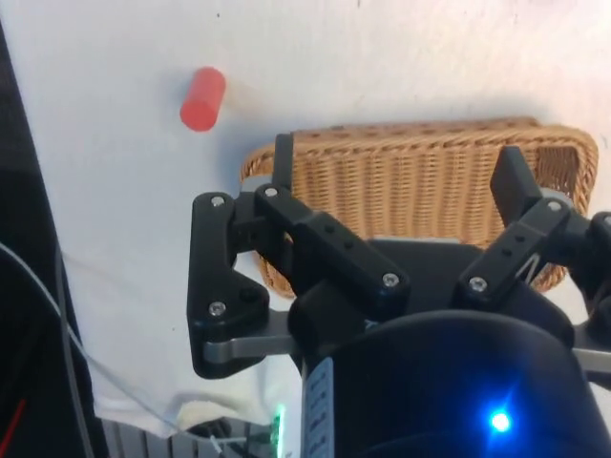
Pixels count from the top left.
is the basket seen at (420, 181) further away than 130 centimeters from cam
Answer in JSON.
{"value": false}
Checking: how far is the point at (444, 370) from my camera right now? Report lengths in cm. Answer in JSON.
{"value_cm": 10.7}
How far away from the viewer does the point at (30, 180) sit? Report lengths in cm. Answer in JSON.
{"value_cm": 137.4}
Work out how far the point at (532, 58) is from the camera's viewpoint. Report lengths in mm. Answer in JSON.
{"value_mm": 479}
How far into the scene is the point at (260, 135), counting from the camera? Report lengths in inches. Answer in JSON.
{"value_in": 21.3}
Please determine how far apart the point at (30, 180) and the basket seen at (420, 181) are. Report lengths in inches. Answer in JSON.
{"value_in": 44.0}
